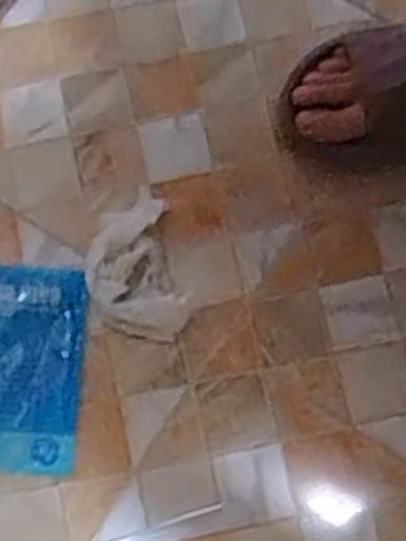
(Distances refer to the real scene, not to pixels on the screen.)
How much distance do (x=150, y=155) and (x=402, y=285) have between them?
0.22 m

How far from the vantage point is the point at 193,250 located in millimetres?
672

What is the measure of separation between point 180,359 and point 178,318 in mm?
30

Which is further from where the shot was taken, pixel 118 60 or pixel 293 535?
pixel 118 60

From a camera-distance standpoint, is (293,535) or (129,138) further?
(129,138)

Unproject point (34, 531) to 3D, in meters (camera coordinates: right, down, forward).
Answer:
(-0.119, 0.184, 0.624)

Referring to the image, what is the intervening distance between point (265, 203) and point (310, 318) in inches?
3.71

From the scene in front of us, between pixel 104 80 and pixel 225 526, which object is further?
pixel 104 80

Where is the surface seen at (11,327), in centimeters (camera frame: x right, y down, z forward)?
(-14.2, 4.2, 65.3)

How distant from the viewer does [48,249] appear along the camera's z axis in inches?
26.86

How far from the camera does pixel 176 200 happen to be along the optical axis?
68.6 cm

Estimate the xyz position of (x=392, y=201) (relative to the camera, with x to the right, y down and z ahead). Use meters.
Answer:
(0.143, -0.052, 0.689)

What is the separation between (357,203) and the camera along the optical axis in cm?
68.5

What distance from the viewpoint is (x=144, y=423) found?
64.6 centimetres

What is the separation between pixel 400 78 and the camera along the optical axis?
2.218 ft

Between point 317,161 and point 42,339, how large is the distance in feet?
0.80

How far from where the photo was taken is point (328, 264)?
2.252ft

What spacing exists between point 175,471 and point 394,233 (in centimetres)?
24.4

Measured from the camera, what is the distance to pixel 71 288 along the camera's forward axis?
2.171ft

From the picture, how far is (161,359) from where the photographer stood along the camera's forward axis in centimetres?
65.4

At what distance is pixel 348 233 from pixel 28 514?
1.031 feet
